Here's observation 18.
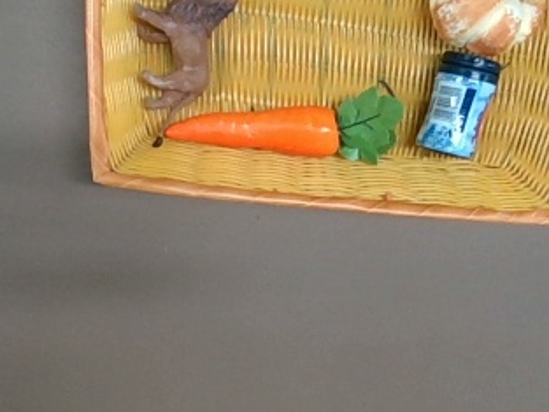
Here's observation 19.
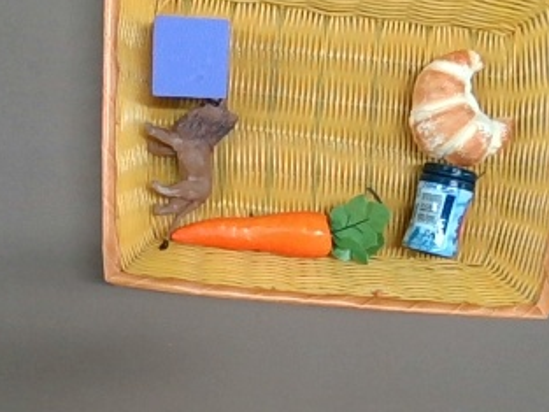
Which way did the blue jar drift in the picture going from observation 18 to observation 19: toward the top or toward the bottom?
toward the bottom
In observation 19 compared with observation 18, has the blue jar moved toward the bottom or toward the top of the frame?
toward the bottom
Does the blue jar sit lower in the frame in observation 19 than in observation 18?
yes
